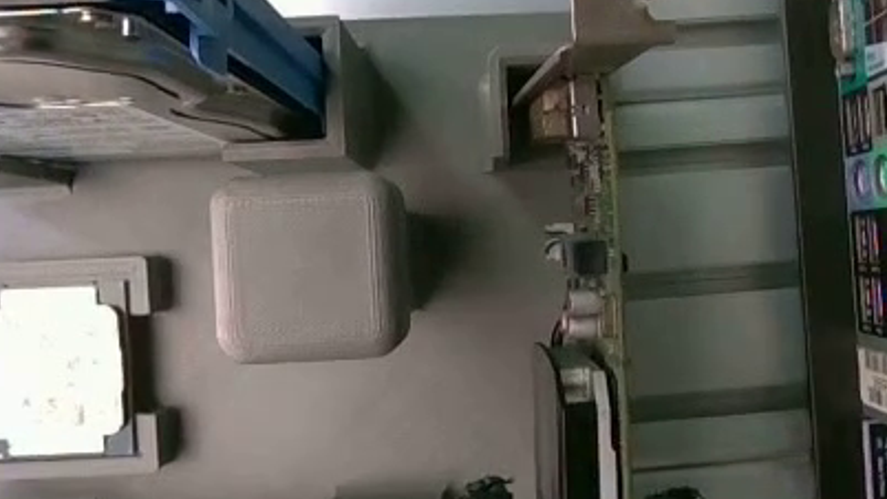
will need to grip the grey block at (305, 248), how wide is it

2.9cm

